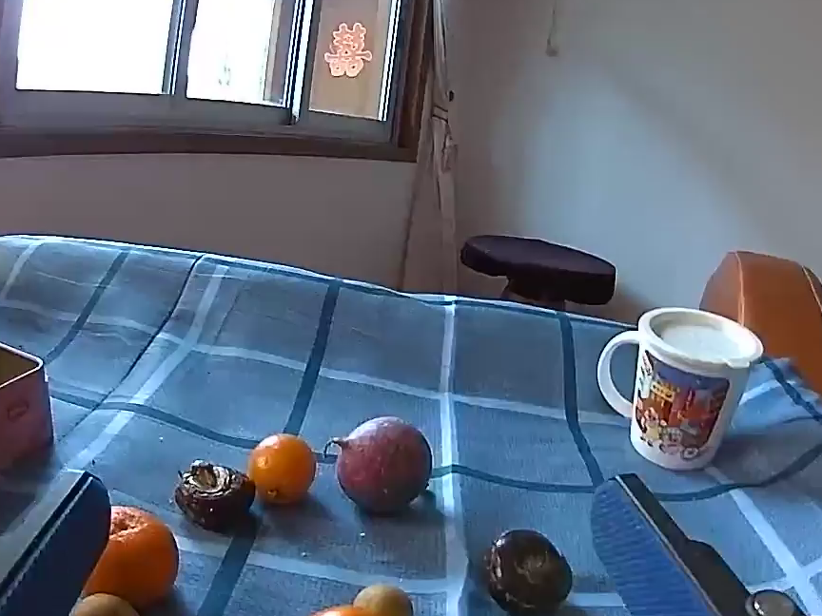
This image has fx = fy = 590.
In image pixels, stepping by dx = x of the printed mug minus x of the purple-red round fruit at column 383, row 463 moves you which way, right or left?
Answer:
right
In a selfie-style mirrored version of this photo, is the printed mug on the left side?
Answer:
yes
